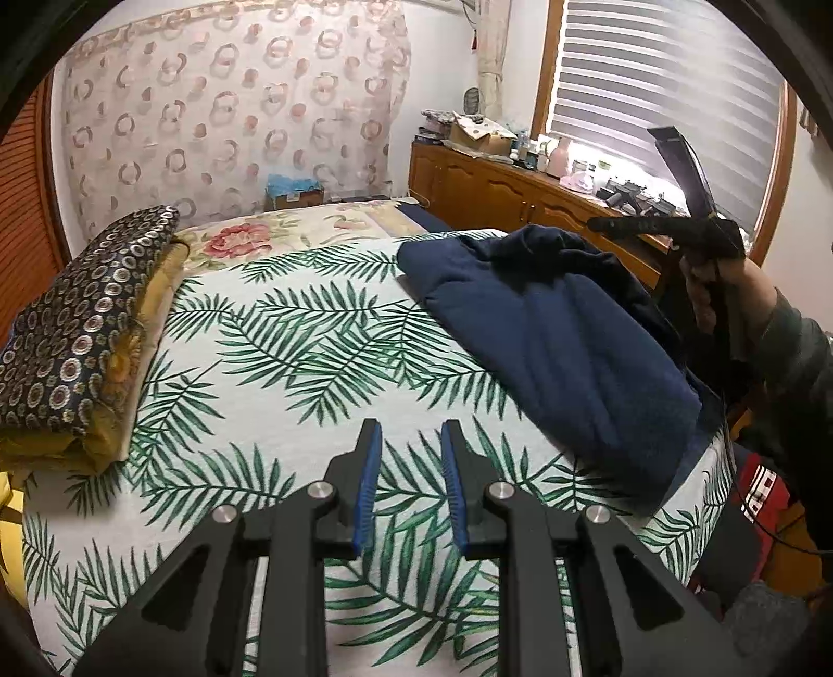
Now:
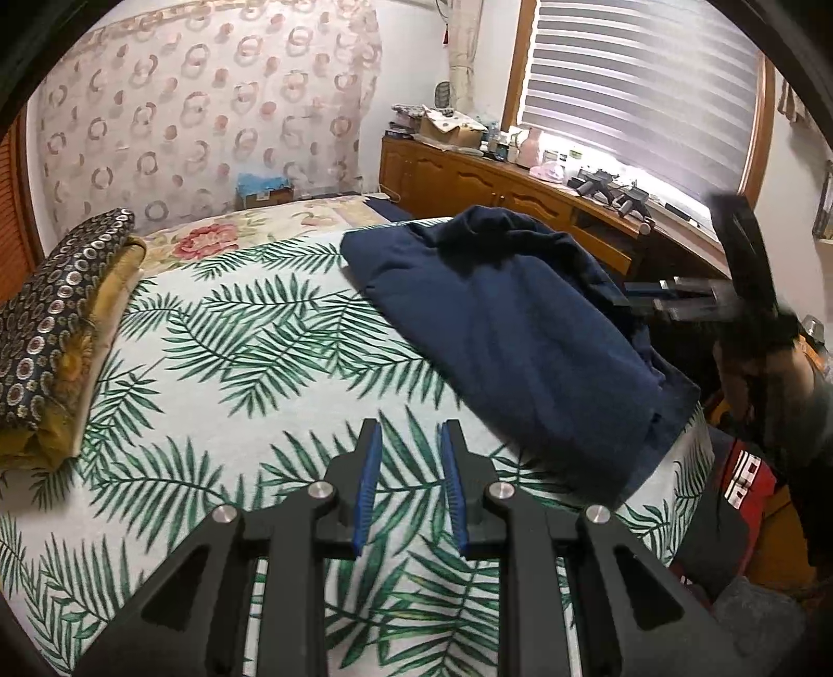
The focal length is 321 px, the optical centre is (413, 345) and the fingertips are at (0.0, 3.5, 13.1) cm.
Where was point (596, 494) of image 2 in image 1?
[640, 499]
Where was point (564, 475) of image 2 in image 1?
[613, 482]
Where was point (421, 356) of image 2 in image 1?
[483, 368]
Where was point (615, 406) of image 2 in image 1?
[657, 418]
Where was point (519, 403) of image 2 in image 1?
[578, 417]
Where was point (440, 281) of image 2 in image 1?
[495, 296]
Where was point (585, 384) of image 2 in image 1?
[630, 397]
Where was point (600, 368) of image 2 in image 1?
[642, 382]
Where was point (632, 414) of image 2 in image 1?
[671, 426]
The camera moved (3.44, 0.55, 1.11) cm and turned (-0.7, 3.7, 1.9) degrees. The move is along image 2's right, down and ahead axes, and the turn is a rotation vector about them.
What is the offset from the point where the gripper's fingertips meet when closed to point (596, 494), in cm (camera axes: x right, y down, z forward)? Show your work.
Match in image 1: (640, 499)
Lens distortion: too large to triangulate
Depth ≈ 15.8 cm
Right of the camera ≈ 11.3 cm
Down from the camera ≈ 9.1 cm
Offset = (right, down, depth) - fingertips = (11.3, 9.1, 15.8) - (0.0, 3.5, 13.1) = (11.3, 5.6, 2.7) cm
Between the fingers? no
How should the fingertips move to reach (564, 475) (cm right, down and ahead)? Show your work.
Match in image 1: (613, 482)
Lens distortion: too large to triangulate
Depth ≈ 17.4 cm
Right of the camera ≈ 9.5 cm
Down from the camera ≈ 8.2 cm
Offset = (right, down, depth) - fingertips = (9.5, 8.2, 17.4) - (0.0, 3.5, 13.1) = (9.5, 4.7, 4.3) cm
Between the fingers? no
